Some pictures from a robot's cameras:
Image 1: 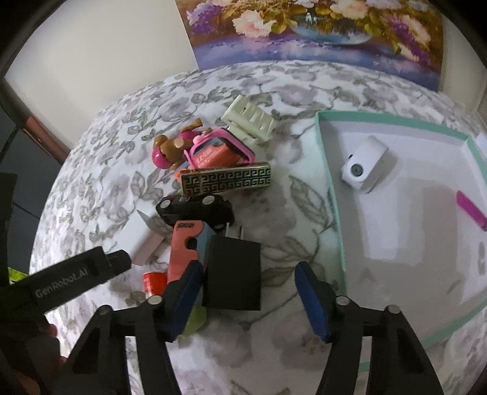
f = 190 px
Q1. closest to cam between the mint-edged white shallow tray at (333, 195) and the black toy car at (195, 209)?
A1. the mint-edged white shallow tray

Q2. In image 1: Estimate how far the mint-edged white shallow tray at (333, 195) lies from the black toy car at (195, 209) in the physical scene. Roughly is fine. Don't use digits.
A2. one hundred ten millimetres

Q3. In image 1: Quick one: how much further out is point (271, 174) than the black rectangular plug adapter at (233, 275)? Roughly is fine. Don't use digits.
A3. sixty-one millimetres

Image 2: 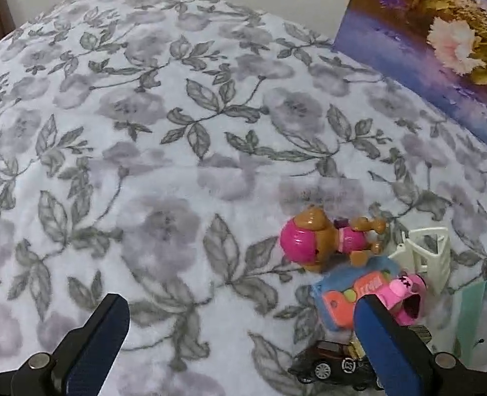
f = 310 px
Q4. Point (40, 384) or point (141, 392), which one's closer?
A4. point (40, 384)

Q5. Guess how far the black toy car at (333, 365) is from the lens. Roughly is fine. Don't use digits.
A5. one hundred sixty millimetres

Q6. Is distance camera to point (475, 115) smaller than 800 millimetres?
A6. yes

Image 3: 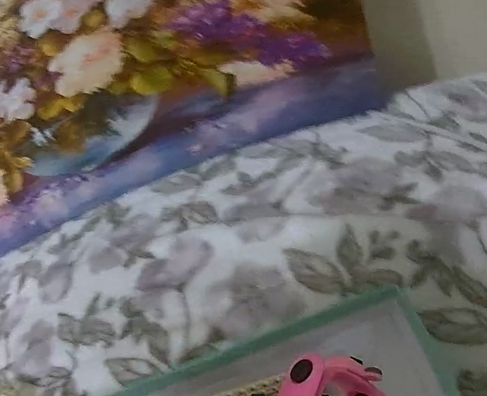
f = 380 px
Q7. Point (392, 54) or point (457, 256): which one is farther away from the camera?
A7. point (392, 54)

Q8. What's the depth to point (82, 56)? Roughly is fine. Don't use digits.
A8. three hundred eleven millimetres

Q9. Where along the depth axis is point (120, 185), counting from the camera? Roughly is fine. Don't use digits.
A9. three hundred eighty-eight millimetres

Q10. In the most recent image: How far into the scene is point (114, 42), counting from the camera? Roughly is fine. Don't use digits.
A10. three hundred seven millimetres

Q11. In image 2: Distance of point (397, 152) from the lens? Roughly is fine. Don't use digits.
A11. two hundred ninety-five millimetres

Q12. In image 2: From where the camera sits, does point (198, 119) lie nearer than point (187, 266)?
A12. no

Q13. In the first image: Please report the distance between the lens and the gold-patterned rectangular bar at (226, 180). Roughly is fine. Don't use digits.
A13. one hundred fifty-four millimetres

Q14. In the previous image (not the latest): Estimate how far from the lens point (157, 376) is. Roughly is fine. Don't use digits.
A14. one hundred seventy-one millimetres

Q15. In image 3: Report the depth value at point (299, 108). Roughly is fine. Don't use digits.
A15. three hundred fifty millimetres

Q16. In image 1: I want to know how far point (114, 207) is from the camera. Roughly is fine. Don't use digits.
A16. two hundred seventeen millimetres

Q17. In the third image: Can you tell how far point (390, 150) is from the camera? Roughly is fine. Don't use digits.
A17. three hundred five millimetres

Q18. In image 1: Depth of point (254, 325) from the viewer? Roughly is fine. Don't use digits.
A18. one hundred twenty-nine millimetres

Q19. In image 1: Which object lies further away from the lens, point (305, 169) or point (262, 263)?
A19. point (305, 169)

